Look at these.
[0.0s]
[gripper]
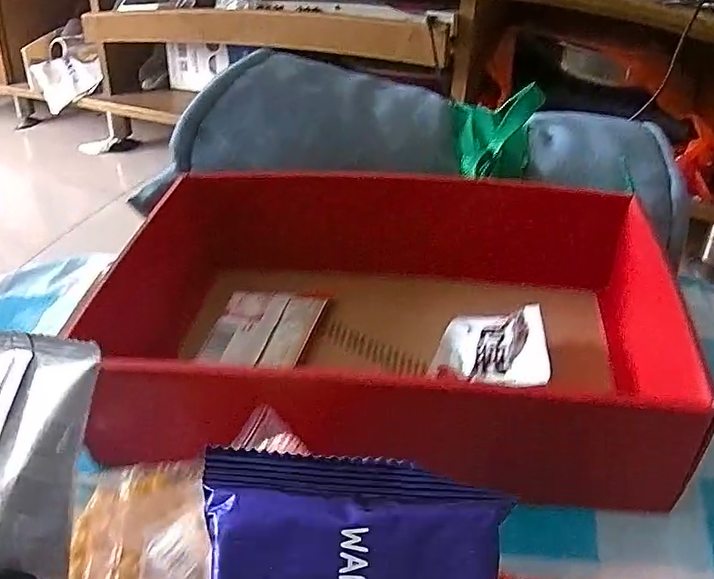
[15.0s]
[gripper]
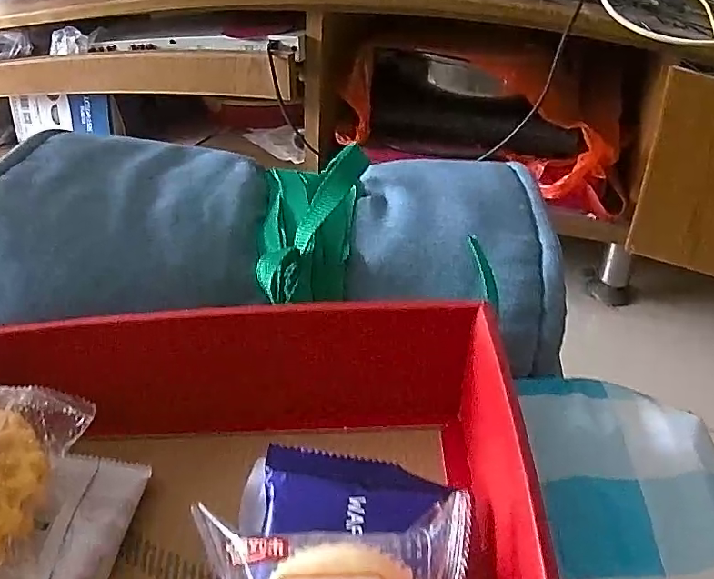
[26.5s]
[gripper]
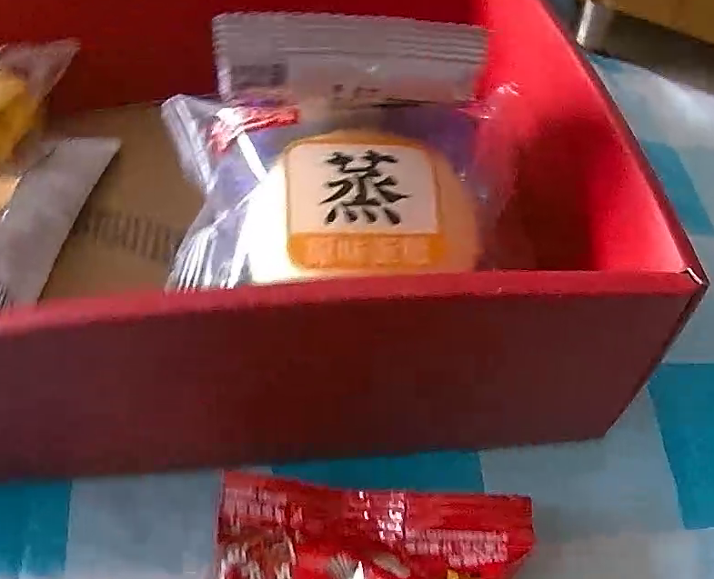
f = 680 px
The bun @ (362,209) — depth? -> The bun @ (362,209) sits about 15.1 centimetres away.
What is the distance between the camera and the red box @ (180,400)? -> It's 14.3 centimetres away.
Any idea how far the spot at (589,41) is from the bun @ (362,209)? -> They're about 77.9 centimetres apart.
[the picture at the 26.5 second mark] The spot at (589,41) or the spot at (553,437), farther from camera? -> The spot at (589,41) is farther.
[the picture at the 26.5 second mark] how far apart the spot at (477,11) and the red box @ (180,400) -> It comes to 19.8 centimetres.
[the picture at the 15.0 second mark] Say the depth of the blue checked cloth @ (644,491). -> It's about 28.6 centimetres away.
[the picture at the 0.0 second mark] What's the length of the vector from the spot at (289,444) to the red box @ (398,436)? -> About 5.1 centimetres.
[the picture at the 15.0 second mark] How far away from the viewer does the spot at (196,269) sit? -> Its depth is about 33.8 centimetres.
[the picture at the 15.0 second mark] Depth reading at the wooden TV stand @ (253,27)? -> Somewhere near 79.2 centimetres.
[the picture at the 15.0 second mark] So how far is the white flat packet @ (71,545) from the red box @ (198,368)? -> About 9.9 centimetres, straight-line.
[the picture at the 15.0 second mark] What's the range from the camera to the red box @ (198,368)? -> 30.3 centimetres from the camera.
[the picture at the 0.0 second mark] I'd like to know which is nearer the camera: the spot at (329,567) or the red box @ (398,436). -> I'd say the spot at (329,567).
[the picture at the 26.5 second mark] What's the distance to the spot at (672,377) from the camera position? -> It's roughly 19.2 centimetres from the lens.
